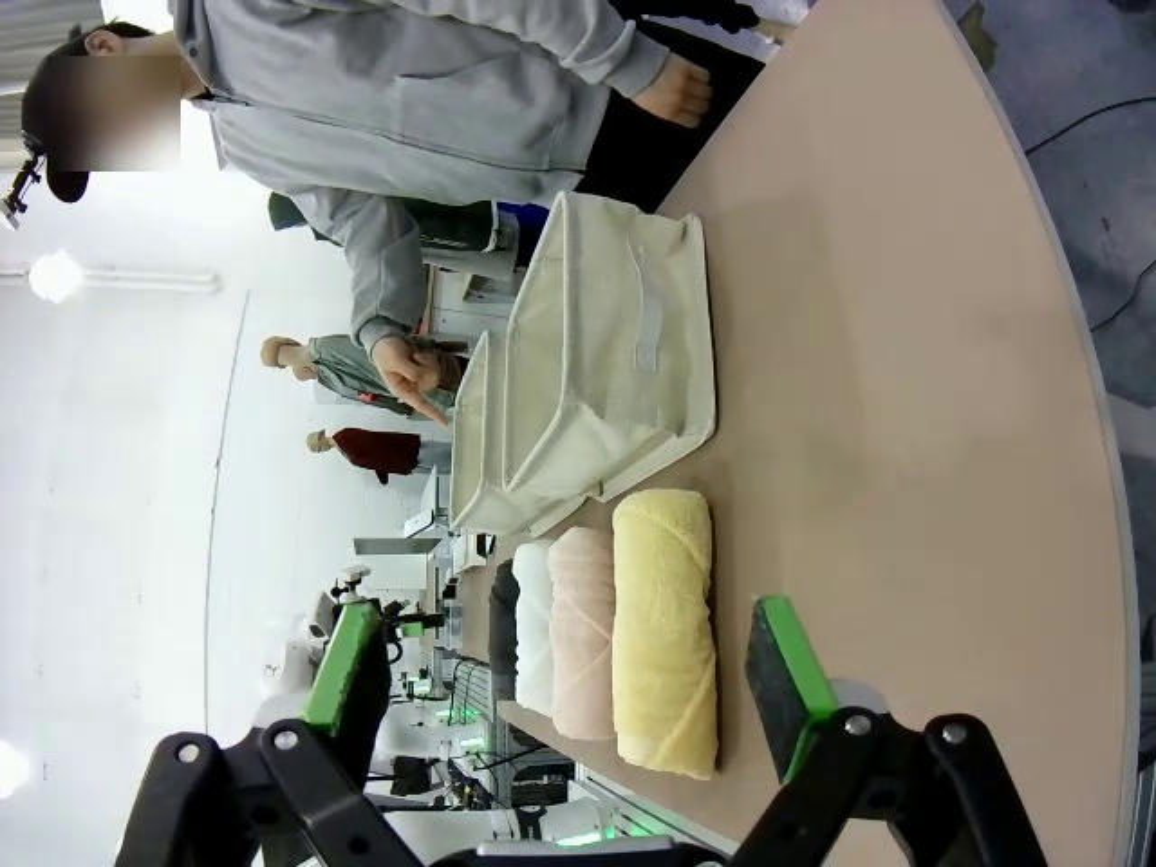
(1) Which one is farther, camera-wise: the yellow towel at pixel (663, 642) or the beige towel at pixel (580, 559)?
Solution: beige towel
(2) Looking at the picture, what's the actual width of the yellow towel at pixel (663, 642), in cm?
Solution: 7.5
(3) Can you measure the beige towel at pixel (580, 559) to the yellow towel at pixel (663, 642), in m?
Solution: 0.204
